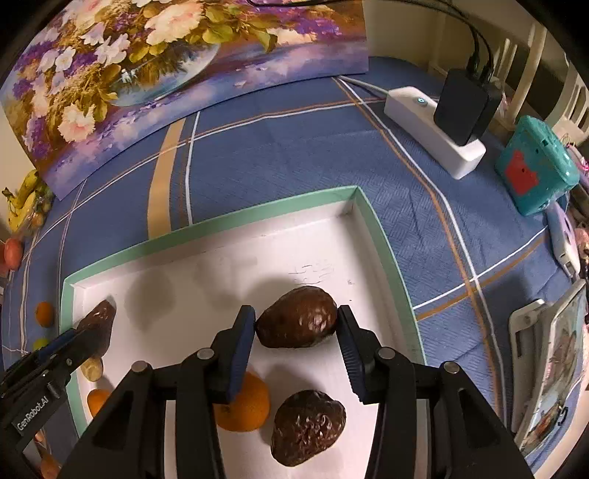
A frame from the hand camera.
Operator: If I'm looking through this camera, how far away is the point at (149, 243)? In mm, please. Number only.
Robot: 142
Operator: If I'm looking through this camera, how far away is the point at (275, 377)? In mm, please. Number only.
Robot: 125
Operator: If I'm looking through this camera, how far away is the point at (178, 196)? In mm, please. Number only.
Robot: 181
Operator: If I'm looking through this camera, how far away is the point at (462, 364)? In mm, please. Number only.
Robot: 111
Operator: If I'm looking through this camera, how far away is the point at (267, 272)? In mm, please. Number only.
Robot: 151
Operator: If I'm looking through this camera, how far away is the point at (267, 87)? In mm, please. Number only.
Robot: 244
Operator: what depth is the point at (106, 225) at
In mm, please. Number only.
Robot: 189
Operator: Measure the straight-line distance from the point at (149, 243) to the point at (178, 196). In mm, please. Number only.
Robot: 59
